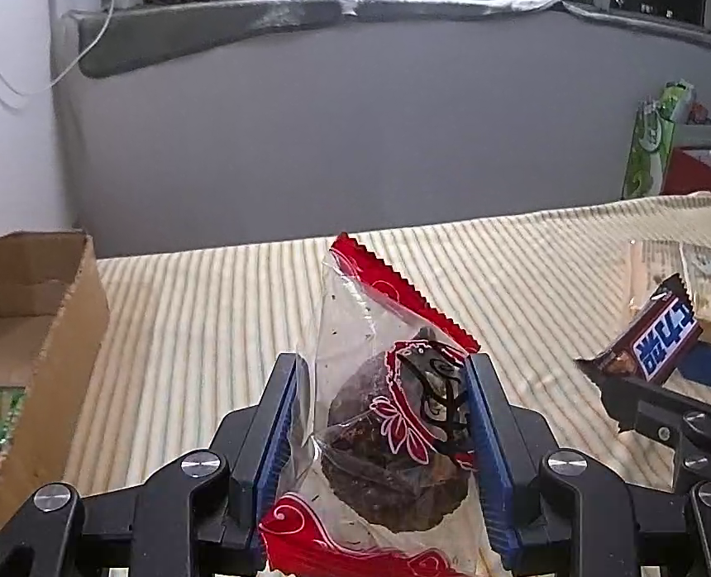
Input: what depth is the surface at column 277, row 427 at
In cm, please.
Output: About 9.4 centimetres from the camera.
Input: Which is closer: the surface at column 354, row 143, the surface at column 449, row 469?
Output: Pretty sure it's the surface at column 449, row 469.
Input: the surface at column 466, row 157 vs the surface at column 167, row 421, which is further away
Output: The surface at column 466, row 157.
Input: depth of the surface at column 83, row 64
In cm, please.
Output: Somewhere near 63.1 centimetres.
